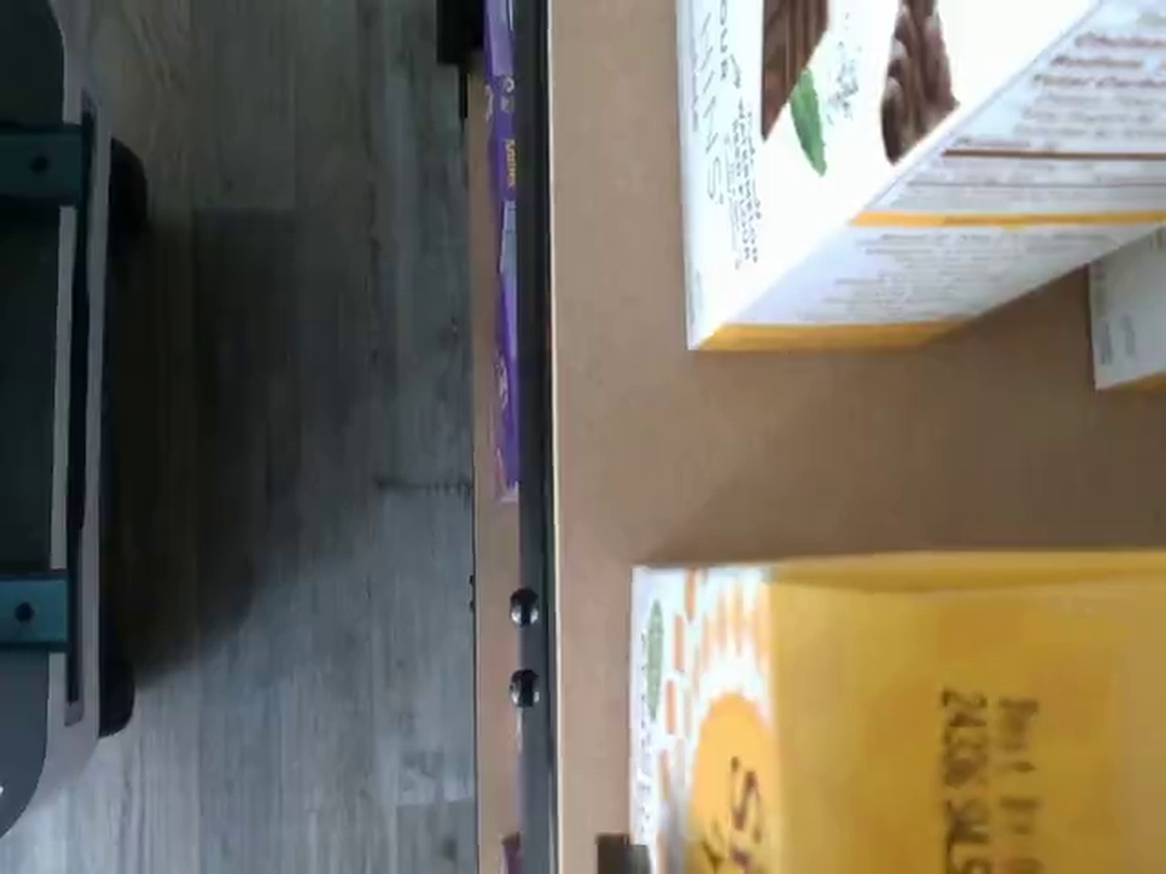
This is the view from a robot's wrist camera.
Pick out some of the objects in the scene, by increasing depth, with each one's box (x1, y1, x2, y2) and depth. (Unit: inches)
1. white box: [678, 0, 1166, 350], 5.5 in
2. gray cart: [0, 0, 146, 838], 23.1 in
3. purple package: [485, 0, 519, 501], 27.7 in

